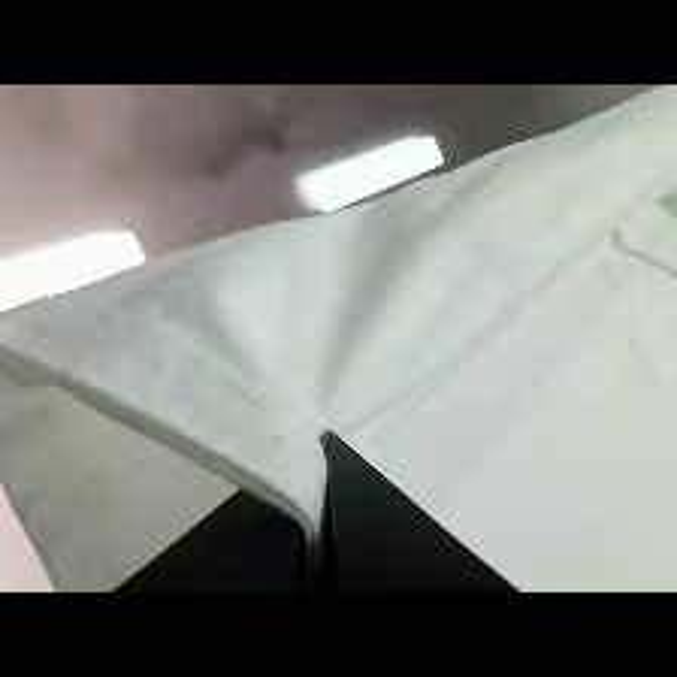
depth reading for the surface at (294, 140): 288 mm
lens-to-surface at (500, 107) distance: 416 mm
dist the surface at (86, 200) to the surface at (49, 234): 17 mm
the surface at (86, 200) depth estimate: 222 mm
